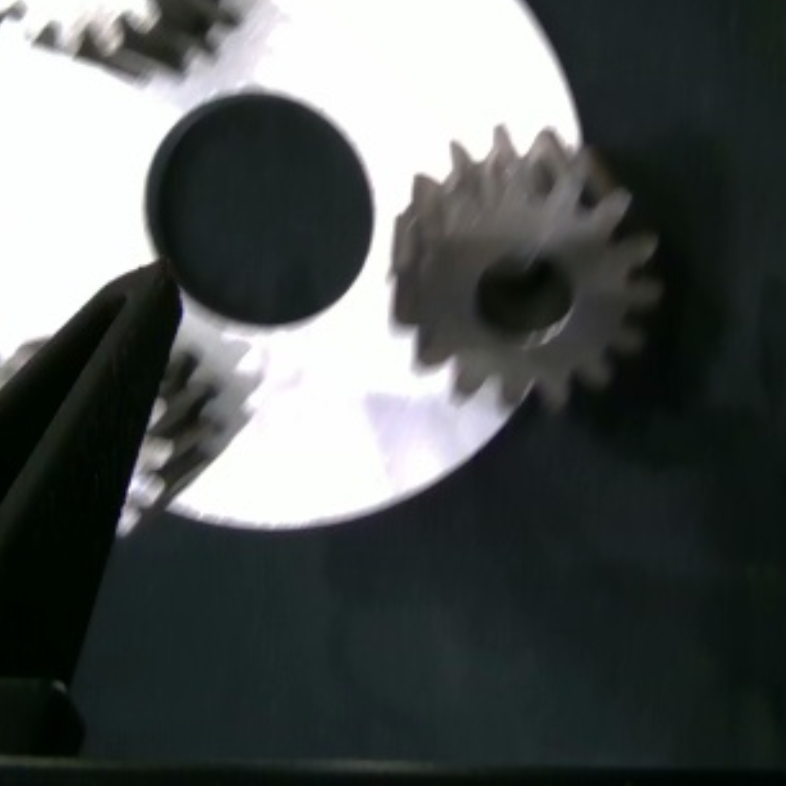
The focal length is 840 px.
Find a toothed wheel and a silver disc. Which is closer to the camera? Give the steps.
Toothed wheel: at (525, 294), depth ≈ 14.4 cm
Silver disc: at (389, 32), depth ≈ 17.0 cm
Comparison: 14.4 < 17.0
Closer to the camera: toothed wheel
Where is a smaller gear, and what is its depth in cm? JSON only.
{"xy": [193, 425], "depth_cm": 17.3}
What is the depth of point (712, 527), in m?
0.185
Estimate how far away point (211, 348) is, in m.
0.180
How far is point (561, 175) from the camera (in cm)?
13.5
